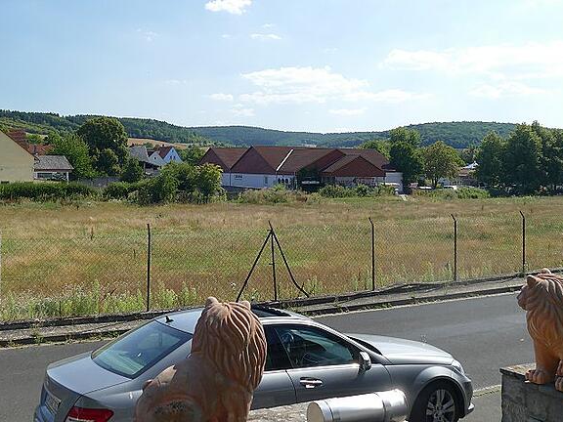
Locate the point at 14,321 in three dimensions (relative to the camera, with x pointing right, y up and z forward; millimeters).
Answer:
(-4735, -1967, 11924)

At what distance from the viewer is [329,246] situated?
80.0ft

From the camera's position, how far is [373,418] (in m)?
4.11

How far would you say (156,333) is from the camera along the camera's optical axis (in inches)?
260

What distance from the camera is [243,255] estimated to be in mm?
22466

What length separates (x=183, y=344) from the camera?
6229 millimetres

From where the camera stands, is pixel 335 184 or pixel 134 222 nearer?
pixel 134 222

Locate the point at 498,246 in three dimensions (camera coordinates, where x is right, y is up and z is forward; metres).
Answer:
(8.10, -1.33, 25.97)

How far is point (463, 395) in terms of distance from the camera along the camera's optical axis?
743 centimetres

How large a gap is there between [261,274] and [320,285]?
310 centimetres

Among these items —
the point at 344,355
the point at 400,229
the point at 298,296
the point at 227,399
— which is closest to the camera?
the point at 227,399

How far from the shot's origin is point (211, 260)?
70.2ft

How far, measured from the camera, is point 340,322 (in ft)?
43.2

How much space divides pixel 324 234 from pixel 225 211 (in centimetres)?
1690

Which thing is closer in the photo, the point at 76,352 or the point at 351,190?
the point at 76,352

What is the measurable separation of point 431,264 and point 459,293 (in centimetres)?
368

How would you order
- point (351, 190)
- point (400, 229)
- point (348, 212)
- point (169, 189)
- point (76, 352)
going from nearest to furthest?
point (76, 352) < point (400, 229) < point (348, 212) < point (169, 189) < point (351, 190)

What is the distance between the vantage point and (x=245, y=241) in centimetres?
2540

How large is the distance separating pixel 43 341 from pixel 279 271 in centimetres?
911

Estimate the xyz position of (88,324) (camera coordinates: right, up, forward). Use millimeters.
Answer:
(-3534, -2087, 12390)

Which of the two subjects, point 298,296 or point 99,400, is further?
point 298,296

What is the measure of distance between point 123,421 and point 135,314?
7383mm

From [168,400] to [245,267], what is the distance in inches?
666
